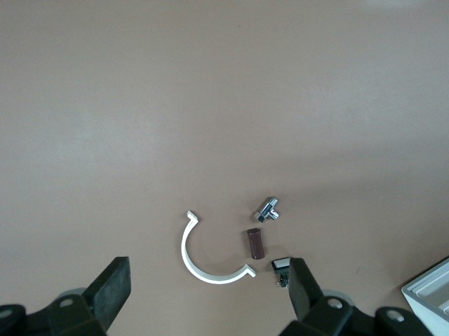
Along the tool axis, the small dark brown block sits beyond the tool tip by 402 mm.
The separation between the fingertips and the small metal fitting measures 425 mm.
